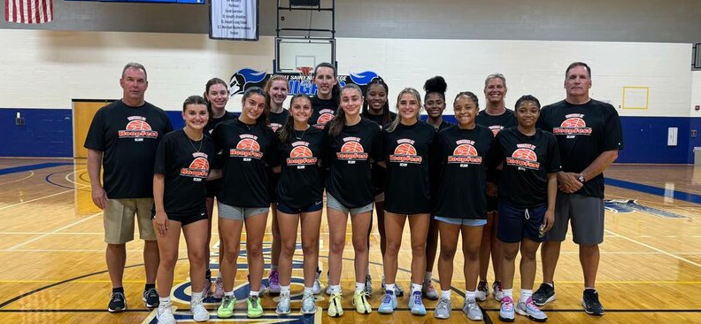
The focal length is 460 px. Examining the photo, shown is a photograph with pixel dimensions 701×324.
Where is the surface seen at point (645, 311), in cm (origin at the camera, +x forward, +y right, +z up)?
(361, 232, -117)

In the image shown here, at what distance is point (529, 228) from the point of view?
3.39 m

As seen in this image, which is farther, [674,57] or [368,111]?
[674,57]

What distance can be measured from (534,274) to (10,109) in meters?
17.4

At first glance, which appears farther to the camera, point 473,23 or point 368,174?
point 473,23

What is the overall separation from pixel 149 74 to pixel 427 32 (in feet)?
30.5

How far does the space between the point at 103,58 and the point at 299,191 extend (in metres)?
14.3

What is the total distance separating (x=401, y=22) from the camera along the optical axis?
619 inches

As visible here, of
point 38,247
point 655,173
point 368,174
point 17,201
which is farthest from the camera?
point 655,173

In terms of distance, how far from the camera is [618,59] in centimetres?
1557

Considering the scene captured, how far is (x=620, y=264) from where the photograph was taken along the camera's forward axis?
16.3 ft

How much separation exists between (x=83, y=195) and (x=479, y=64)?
39.5 feet

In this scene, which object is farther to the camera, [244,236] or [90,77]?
[90,77]

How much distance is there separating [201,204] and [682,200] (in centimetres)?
959

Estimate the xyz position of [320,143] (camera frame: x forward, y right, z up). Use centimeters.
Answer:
(346, -22, 14)

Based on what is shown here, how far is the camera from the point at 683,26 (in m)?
16.2

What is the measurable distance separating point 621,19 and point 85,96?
1841cm

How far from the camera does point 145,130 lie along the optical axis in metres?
3.46

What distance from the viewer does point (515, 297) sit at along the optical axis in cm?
390

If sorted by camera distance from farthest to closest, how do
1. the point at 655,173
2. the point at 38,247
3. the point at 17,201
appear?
the point at 655,173 → the point at 17,201 → the point at 38,247

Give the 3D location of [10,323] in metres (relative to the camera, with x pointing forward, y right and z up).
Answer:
(3.30, -2.39, -1.14)

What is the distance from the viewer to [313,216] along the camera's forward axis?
3.44 metres

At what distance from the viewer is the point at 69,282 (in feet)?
13.8
